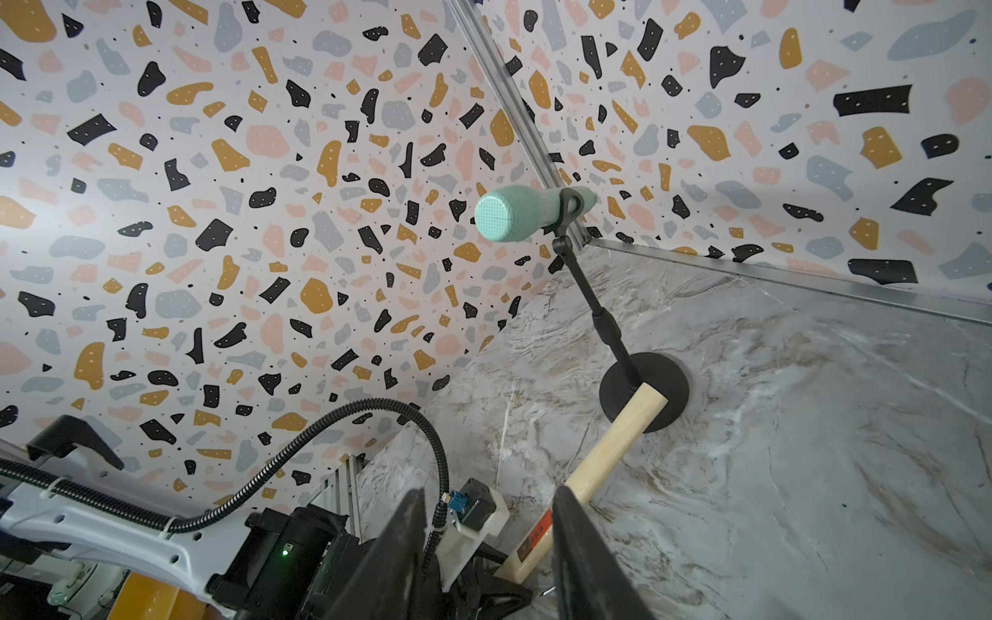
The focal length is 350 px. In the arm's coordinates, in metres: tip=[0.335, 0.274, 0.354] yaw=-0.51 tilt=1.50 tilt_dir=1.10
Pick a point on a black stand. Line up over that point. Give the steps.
Black stand: at (652, 369)
Where the gripper would land: below the picture
Offset right in the picture ≈ 0.074 m
Offset up in the picture ≈ 0.315 m
Picture right, in the arm's axes = (cos(yaw), sin(yaw)) = (cos(-0.51), sin(-0.51)) = (0.873, -0.488)
Picture up, in the arm's axes = (-sin(yaw), cos(yaw)) = (0.488, 0.873)
Move = offset right · picture right + offset up · picture up = 0.074 · (0.873, -0.488) + 0.315 · (0.488, 0.873) = (0.218, 0.239) m
Target = tip + move = (0.335, 0.274) + (0.218, 0.239) = (0.553, 0.513) m
Length of the move = √(0.218² + 0.239²) = 0.323 m
Lined up already (within 0.02 m)? 0.323 ≥ 0.02, so no
